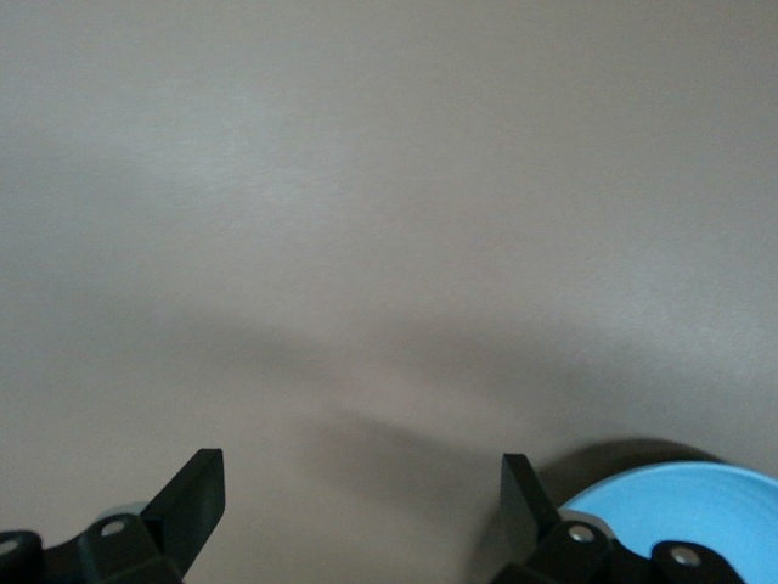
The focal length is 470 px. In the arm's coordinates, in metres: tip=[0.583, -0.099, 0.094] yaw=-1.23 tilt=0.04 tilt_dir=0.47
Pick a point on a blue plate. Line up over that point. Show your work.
Blue plate: pixel (720, 507)
Spot straight below the gripper: (375, 400)
Gap right in the picture ~ 0.189 m
Gap up in the picture ~ -0.063 m
Picture right, in the arm's axes = (cos(yaw), sin(yaw)) = (cos(-1.23), sin(-1.23)) = (0.334, -0.942)
Picture up, in the arm's axes = (-sin(yaw), cos(yaw)) = (0.942, 0.334)
Move = gap right * picture right + gap up * picture up = 0.189 * (0.334, -0.942) + (-0.063) * (0.942, 0.334) = (0.004, -0.199) m
New position = tip + move = (0.583, -0.099) + (0.004, -0.199) = (0.587, -0.298) m
Length of the move = sqrt(0.004**2 + (-0.199)**2) = 0.199 m
Lined up before the move (within 0.02 m)? 0.199 >= 0.02, so no
